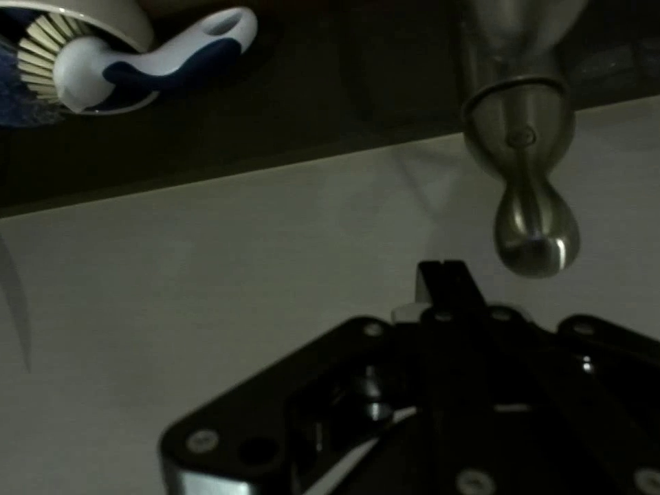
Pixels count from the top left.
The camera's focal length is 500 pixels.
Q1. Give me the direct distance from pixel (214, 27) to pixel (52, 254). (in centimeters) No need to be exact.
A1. 25 cm.

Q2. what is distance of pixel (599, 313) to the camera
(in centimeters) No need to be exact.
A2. 30 cm.

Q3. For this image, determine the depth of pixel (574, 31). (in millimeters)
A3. 318 mm.

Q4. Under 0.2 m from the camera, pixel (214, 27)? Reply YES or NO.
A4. NO.

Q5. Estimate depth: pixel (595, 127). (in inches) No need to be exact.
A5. 13 in.

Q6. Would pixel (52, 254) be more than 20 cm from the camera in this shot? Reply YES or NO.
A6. YES.

